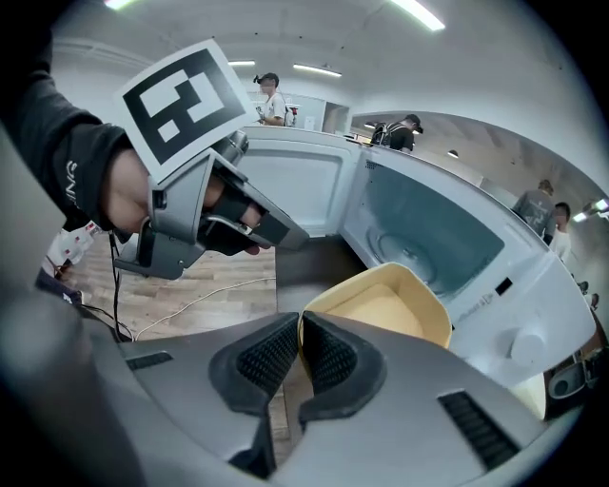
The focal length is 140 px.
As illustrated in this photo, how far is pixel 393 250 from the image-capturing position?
328 millimetres

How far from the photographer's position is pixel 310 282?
29.2cm

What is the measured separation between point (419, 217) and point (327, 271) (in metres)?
0.336

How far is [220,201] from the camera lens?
0.306ft

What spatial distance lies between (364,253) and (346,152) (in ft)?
0.734

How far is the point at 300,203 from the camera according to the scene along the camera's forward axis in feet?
1.060

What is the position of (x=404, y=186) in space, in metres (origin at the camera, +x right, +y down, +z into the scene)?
(0.312, -0.167, 0.375)

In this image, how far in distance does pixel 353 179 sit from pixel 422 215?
0.859ft

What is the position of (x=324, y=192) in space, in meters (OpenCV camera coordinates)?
(0.046, -0.111, 0.318)

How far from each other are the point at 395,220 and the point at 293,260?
353mm

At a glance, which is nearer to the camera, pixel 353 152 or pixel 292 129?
pixel 292 129

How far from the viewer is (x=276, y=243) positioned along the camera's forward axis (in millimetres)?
132

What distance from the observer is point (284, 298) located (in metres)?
0.264

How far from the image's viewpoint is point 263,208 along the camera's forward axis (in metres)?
0.107

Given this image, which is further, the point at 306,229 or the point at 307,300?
the point at 306,229

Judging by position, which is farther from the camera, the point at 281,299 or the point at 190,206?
the point at 281,299

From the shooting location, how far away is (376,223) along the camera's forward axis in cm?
39.7
